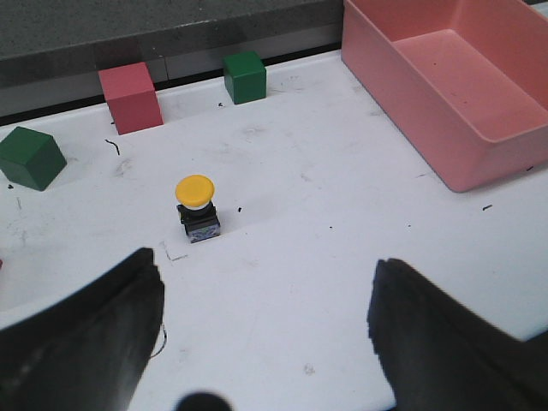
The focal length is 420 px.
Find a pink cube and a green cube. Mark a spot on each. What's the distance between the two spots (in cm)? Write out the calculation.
Pink cube: at (128, 87), depth ≈ 51.7 cm
Green cube: at (32, 160), depth ≈ 46.6 cm
Difference in the image plane ≈ 12.7 cm
Depth difference = 51.7 - 46.6 = 5.1 cm
Straight-line distance = √(difference in the image plane² + depth difference²) = √(12.7² + 5.1²) = 13.7 cm
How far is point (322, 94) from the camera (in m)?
0.61
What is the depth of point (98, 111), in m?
0.58
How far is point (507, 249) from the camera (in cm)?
46.3
